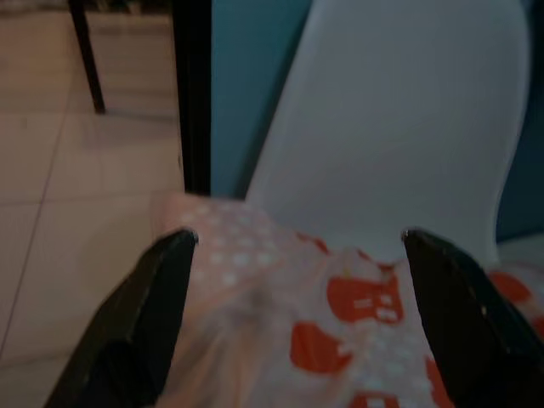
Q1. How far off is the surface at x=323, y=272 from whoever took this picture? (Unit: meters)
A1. 0.34

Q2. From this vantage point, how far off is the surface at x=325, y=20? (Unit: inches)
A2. 13

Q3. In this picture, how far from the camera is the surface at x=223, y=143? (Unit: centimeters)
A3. 45

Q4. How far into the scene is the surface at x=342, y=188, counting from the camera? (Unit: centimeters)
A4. 42

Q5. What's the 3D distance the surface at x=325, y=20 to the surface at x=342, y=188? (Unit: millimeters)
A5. 182

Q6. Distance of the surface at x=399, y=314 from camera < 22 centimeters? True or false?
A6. false

